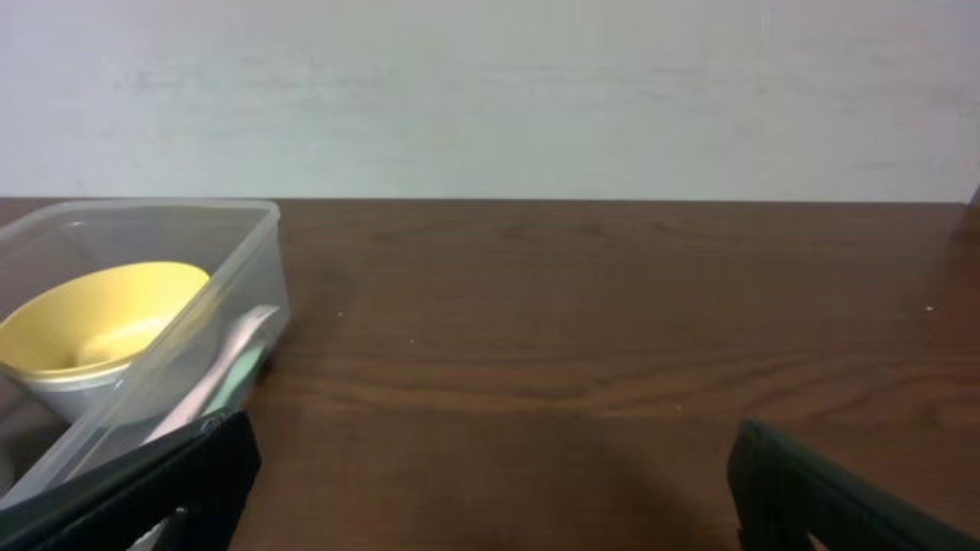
> lateral delta fingertips to the yellow bowl at [77, 334]
Use inches. Number only. Positive means right.
-10.9
> The container at [80, 238]: left or right of the hand?
left
> Report the distance the yellow bowl at [77, 334] lies ahead of the fingertips along the gripper's heading. Use inches. Number only.
8.3
> Does the white plastic fork at [247, 326] lie on the left-hand or right-hand side of the gripper?
left
> fingertips to the container at [80, 238], forward component along the approach axis only? Use inches. Number only.
10.8
> Distance the end effector must still advance to draw level with the white plastic fork at [247, 326]? Use inches. Number only.
8.3
